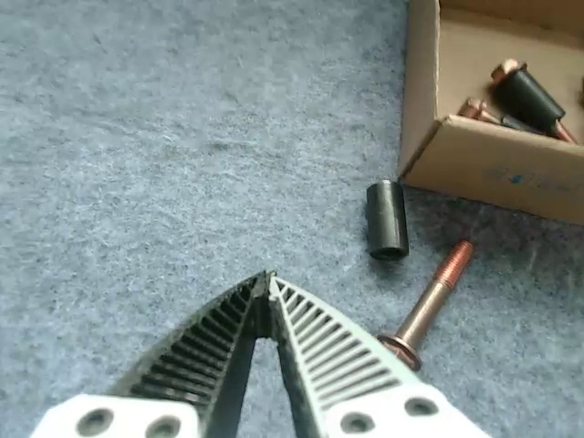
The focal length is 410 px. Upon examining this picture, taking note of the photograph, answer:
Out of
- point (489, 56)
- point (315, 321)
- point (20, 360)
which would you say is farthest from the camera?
point (489, 56)

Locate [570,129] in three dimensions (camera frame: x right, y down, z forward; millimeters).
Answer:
(164, -52, 242)

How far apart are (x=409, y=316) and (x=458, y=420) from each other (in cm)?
11.1

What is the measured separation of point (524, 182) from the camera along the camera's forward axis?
19.3 cm

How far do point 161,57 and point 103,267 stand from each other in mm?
127

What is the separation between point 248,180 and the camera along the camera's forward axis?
0.210 meters

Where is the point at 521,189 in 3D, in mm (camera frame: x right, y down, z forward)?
(110, -14, 198)

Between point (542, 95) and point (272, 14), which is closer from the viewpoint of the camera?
point (542, 95)

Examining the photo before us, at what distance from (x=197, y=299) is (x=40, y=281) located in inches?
2.67

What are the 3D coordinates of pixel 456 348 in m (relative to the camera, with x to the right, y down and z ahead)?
(0.073, 0.058, 0.184)

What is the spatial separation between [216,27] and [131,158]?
10.2 centimetres

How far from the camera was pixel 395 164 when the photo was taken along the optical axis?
22.2 cm

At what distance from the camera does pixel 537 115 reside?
0.744 feet

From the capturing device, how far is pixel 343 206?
20.9 centimetres

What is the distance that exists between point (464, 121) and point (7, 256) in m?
0.204

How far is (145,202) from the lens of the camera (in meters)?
0.199

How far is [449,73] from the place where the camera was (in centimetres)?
25.1

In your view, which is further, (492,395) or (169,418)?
(492,395)

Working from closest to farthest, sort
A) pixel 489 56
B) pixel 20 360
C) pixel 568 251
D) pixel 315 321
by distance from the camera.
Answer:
pixel 315 321
pixel 20 360
pixel 568 251
pixel 489 56

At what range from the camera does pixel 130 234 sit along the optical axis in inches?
7.55

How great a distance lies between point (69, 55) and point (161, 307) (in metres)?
0.157

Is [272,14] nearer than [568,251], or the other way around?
[568,251]

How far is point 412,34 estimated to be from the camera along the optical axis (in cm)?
24.4
